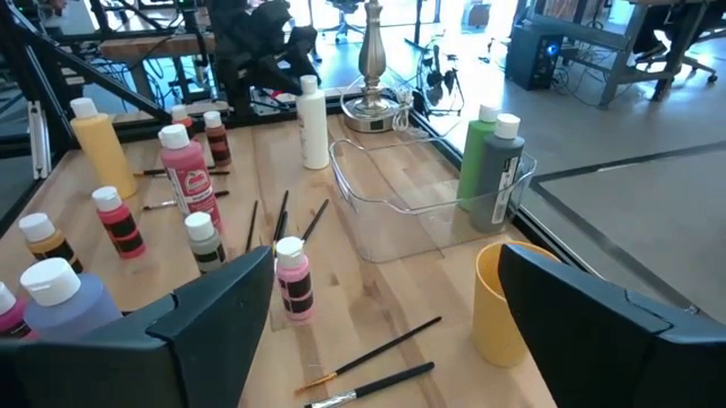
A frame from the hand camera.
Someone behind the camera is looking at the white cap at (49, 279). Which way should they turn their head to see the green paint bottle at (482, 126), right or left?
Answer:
Right
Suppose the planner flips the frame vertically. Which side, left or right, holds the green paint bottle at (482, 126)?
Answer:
Right
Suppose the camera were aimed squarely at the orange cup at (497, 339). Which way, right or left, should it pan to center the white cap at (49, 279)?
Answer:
Left
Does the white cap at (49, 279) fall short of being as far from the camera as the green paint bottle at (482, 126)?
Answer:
Yes
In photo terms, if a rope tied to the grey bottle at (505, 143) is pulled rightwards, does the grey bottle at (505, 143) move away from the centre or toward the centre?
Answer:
Away from the centre
